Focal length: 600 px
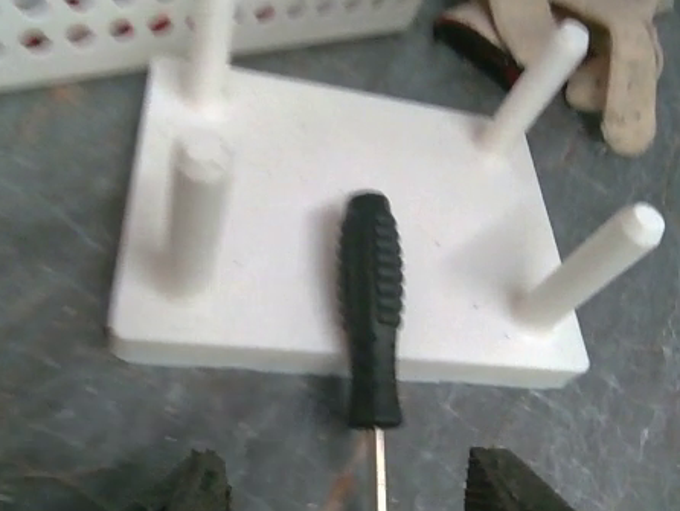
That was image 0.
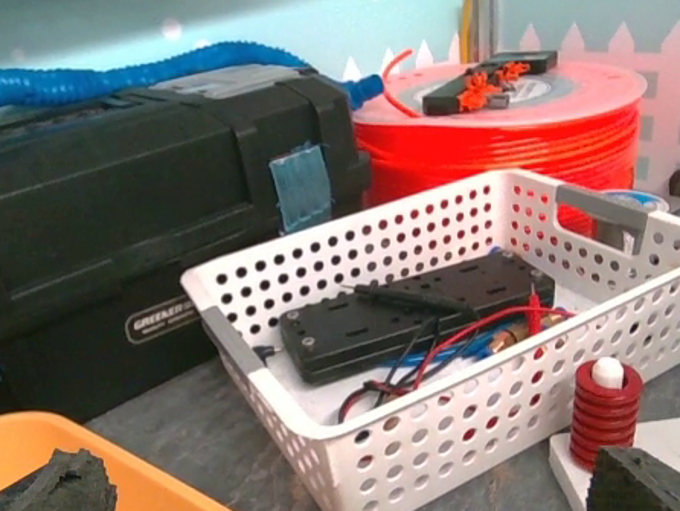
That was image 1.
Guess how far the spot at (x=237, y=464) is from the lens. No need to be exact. Its depth is about 0.35 meters.
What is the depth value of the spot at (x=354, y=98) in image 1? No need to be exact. 0.55 meters.
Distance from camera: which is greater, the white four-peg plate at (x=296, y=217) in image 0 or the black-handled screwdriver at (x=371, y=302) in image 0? Probably the white four-peg plate.
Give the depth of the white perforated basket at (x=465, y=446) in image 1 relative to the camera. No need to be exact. Looks like 0.30 meters.
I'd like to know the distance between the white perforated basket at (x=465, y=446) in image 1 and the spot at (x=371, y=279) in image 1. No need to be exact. Roughly 0.22 meters.
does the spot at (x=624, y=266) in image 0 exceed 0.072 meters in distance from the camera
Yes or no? Yes
